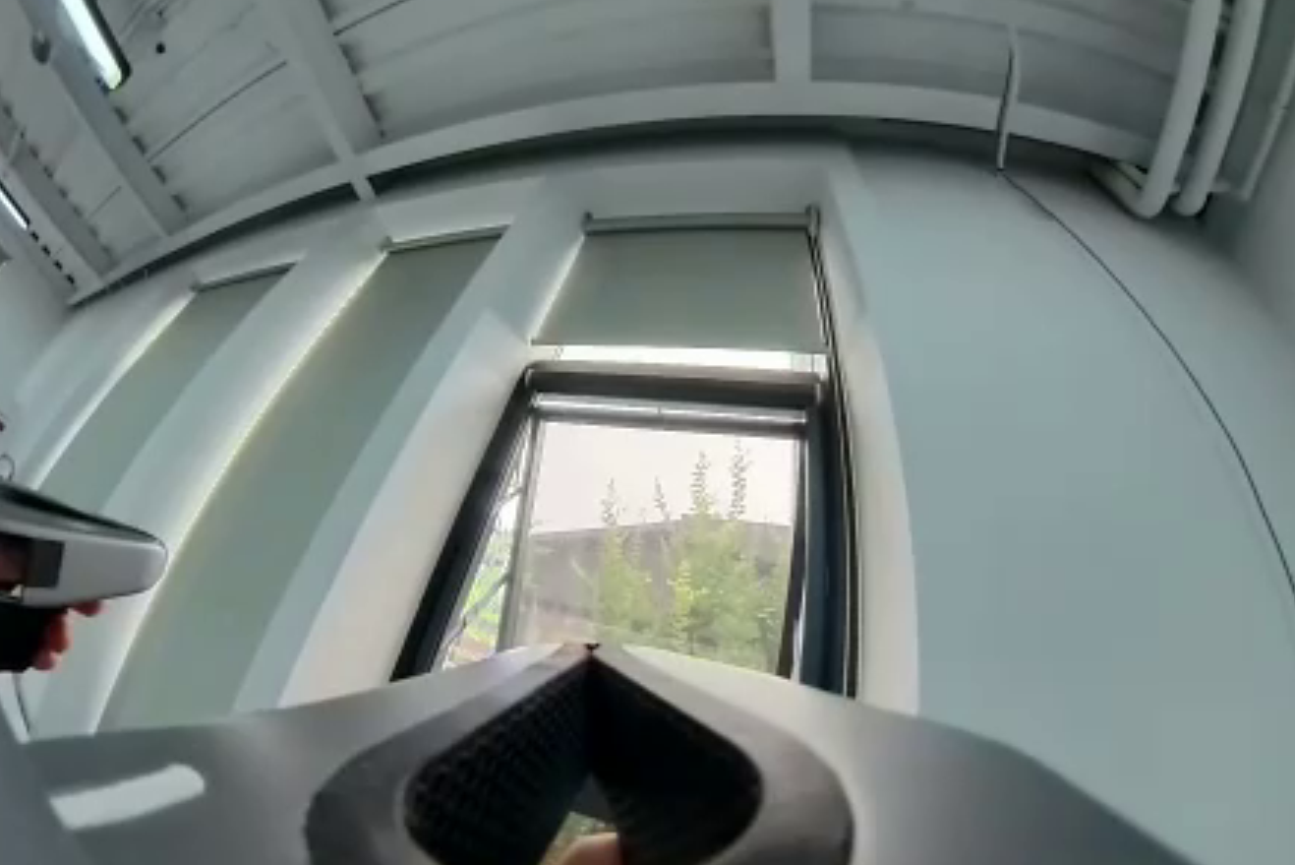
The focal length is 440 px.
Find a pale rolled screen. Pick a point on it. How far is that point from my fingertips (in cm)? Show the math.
Where the fingertips would meet: pixel (562, 636), depth ≈ 10.7 cm
Pale rolled screen: pixel (697, 293), depth ≈ 114.4 cm
Ahead = object depth − fingertip depth = 114.4 − 10.7 = 103.7 cm
Right of the fingertips ≈ 29.3 cm
Down from the fingertips ≈ -40.6 cm
Distance = √(ahead² + right² + down²) = √(103.7² + 29.3² + (-40.6)²) = 115.2 cm
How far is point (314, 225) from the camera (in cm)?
175.9
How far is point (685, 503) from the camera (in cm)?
104.8
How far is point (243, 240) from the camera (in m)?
2.034
